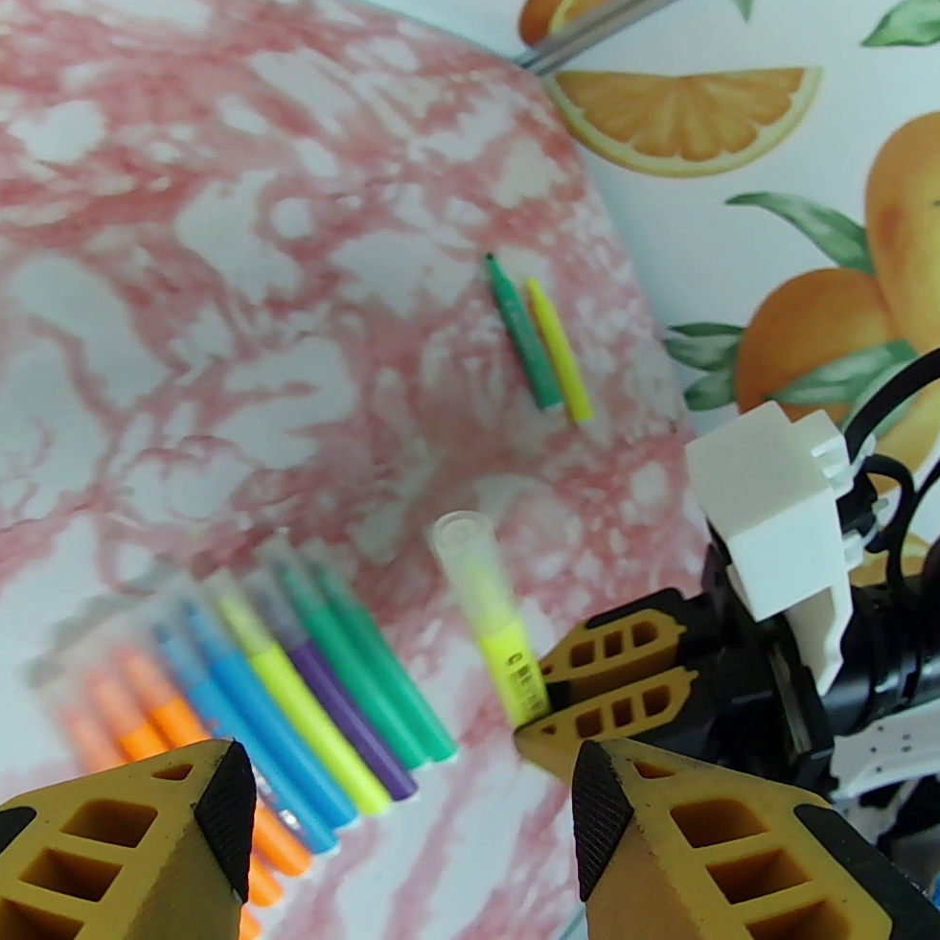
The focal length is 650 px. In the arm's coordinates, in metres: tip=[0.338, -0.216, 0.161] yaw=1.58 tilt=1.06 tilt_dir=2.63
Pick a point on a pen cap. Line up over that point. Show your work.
Pen cap: pixel (462, 536)
Going straight down, the gripper lands at: (95, 708)
Offset right in the picture ≈ 0.057 m
Offset up in the picture ≈ 0.051 m
Picture right, in the arm's axes = (cos(yaw), sin(yaw)) = (cos(1.58), sin(1.58)) = (-0.009, 1.000)
Picture up, in the arm's axes = (-sin(yaw), cos(yaw)) = (-1.000, -0.009)
Move = offset right × picture right + offset up × picture up = 0.057 × (-0.009, 1.000) + 0.051 × (-1.000, -0.009) = (-0.052, 0.057) m
Goal = tip + move = (0.338, -0.216) + (-0.052, 0.057) = (0.286, -0.159) m
Distance to move = √((-0.052)² + 0.057²) = 0.077 m
Lined up before moving (within 0.02 m)? 0.077 ≥ 0.02, so no
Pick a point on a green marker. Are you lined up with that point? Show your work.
Green marker: pixel (543, 386)
Going straight down, the gripper lands at: (95, 708)
Offset right in the picture ≈ 0.276 m
Offset up in the picture ≈ 0.216 m
Picture right, in the arm's axes = (cos(yaw), sin(yaw)) = (cos(1.58), sin(1.58)) = (-0.009, 1.000)
Picture up, in the arm's axes = (-sin(yaw), cos(yaw)) = (-1.000, -0.009)
Move = offset right × picture right + offset up × picture up = 0.276 × (-0.009, 1.000) + 0.216 × (-1.000, -0.009) = (-0.218, 0.274) m
Goal = tip + move = (0.338, -0.216) + (-0.218, 0.274) = (0.120, 0.058) m
Distance to move = √((-0.218)² + 0.274²) = 0.350 m
Lined up (within 0.02 m)? 0.350 ≥ 0.02, so no
